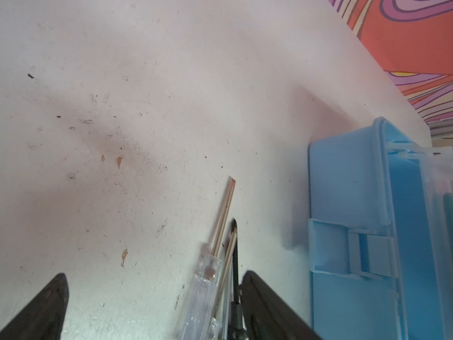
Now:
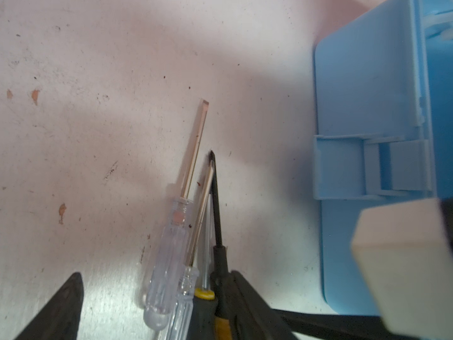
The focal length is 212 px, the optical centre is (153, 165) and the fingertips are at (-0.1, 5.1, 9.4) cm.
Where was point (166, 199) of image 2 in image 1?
[199, 255]
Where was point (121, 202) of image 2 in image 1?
[166, 253]
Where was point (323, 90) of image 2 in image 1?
[316, 182]
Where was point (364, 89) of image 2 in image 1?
[347, 189]
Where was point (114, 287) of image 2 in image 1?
[153, 329]
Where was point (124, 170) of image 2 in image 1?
[171, 226]
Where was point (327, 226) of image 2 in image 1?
[318, 295]
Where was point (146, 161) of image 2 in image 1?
[187, 221]
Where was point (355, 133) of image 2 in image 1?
[341, 221]
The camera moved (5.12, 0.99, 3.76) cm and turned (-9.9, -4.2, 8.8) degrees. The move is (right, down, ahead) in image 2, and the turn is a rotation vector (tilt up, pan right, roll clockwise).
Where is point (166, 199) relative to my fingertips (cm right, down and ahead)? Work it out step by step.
Match in image 1: (199, 255)
Lens distortion: small
Corrected for the turn = (199, 255) rotated by (9.9, 4.2, -8.8) degrees = (223, 207)
Parallax in x = 223 − 166 = 57 px
Pixels from centre = 223 − 153 = 70 px
Depth = (focal length × move right − pixels from centre × move ahead) ÷ parallax = (212 × 5.12 − 70 × 3.76) ÷ 57 = (1085.44 − 263.2) ÷ 57 = 822.24 ÷ 57 = 14.4 cm
Right of the camera ≈ 0.9 cm
Down from the camera ≈ 2.1 cm
From the fingertips = (right, down, depth) − fingertips = (0.9, 2.1, 14.4) − (-0.1, 5.1, 9.4) = (1.0, -3.0, 5.0) cm
Between the fingers? no
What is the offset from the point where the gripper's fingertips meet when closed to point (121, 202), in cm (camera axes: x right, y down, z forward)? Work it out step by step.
Match in image 1: (166, 253)
Lens distortion: small
Corrected for the turn = (166, 253) rotated by (9.9, 4.2, -8.8) degrees = (191, 209)
Parallax in x = 191 − 121 = 70 px
Pixels from centre = 191 − 153 = 38 px
Depth = (focal length × move right − pixels from centre × move ahead) ÷ parallax = (212 × 5.12 − 38 × 3.76) ÷ 70 = (1085.44 − 142.88) ÷ 70 = 942.56 ÷ 70 = 13.5 cm
Right of the camera ≈ -2.0 cm
Down from the camera ≈ 2.2 cm
From the fingertips = (right, down, depth) − fingertips = (-2.0, 2.2, 13.5) − (-0.1, 5.1, 9.4) = (-1.9, -2.9, 4.1) cm
Between the fingers? no
